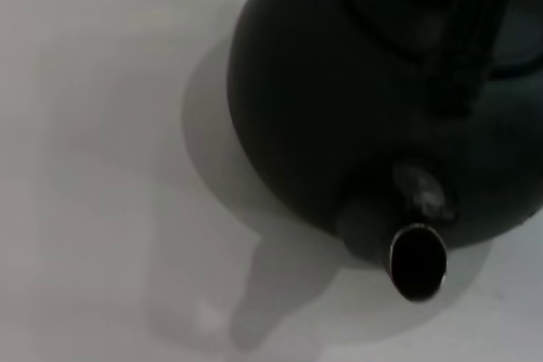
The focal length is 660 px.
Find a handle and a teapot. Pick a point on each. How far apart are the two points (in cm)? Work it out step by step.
Handle: at (460, 64), depth ≈ 18.4 cm
Teapot: at (406, 77), depth ≈ 19.6 cm
Offset in the image plane ≈ 1.1 cm
Depth offset = 19.6 - 18.4 = 1.2 cm
Distance = √(offset in the image plane² + depth offset²) = √(1.1² + 1.2²) = 1.6 cm
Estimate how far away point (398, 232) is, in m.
0.175
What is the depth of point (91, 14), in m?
0.312
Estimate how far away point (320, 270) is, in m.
0.254
